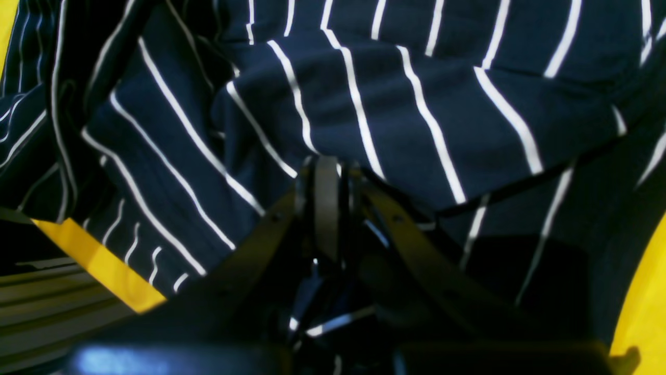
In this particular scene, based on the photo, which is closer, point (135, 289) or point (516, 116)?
point (516, 116)

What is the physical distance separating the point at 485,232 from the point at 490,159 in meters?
0.029

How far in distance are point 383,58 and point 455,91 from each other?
0.034 meters

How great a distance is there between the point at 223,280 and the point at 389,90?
0.332 feet

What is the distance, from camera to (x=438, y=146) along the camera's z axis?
4.49 inches

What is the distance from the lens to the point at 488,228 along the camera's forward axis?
0.376 feet

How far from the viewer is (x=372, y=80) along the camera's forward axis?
128 millimetres

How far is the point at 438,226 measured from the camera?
120 mm

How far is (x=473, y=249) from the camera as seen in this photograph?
0.384 feet

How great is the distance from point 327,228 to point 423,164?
48mm

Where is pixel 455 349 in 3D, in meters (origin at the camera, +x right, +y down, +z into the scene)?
(0.016, 0.021, 0.038)

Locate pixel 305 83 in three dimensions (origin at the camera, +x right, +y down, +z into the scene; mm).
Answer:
(-13, -49, 134)

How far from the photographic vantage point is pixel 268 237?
75 mm

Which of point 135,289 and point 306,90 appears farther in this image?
point 135,289

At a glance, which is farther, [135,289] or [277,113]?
[135,289]

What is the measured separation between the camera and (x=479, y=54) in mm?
126

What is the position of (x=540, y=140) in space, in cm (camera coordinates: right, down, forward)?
(7.5, -1.7, 10.3)

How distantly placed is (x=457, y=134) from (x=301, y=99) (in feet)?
0.235

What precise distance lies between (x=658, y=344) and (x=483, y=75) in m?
0.133

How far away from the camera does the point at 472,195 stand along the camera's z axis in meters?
0.110

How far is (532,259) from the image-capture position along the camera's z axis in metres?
0.110
